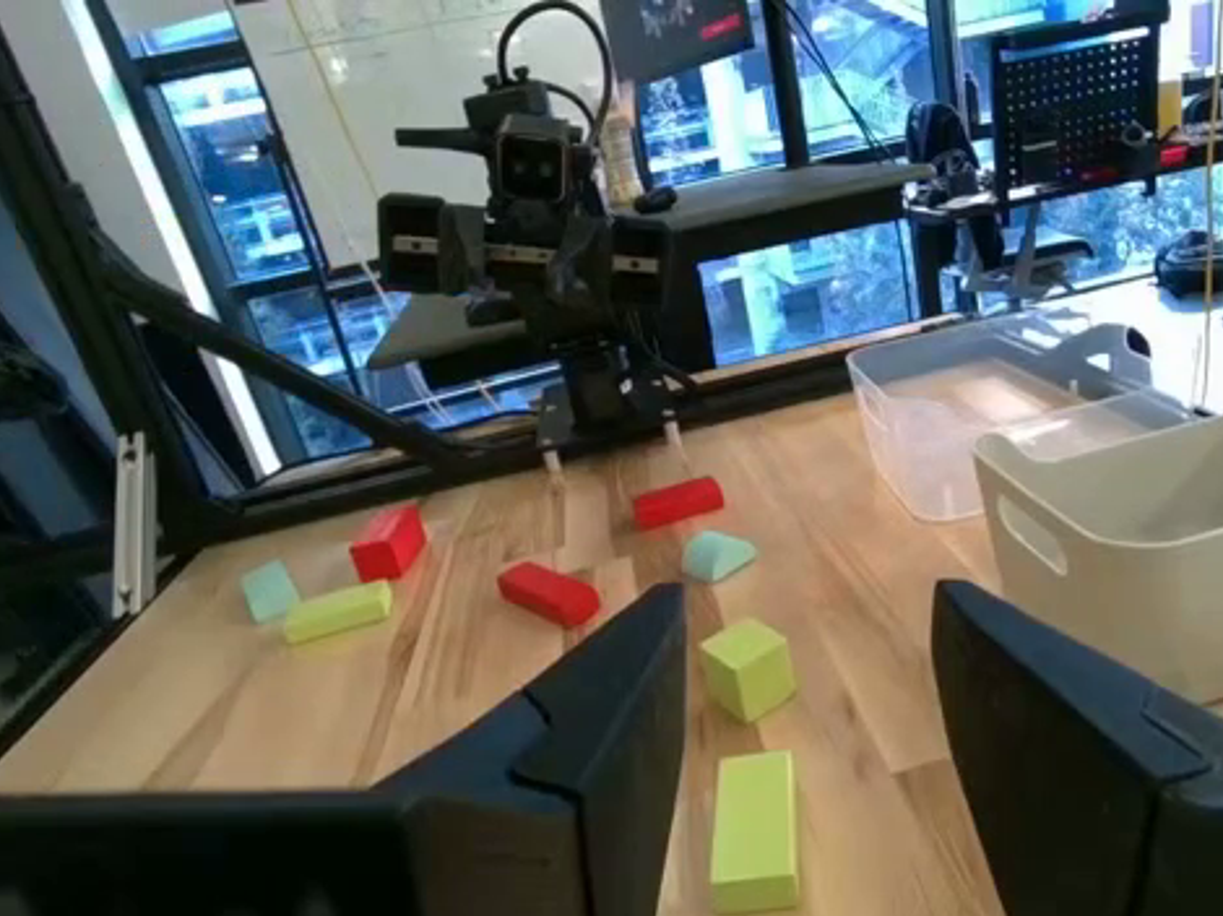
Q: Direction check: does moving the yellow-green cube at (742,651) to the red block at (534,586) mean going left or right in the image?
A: left
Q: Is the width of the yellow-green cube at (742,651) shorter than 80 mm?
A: yes
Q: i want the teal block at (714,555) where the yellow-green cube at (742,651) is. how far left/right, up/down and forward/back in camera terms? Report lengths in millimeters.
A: right by 17, then down by 30, then back by 130
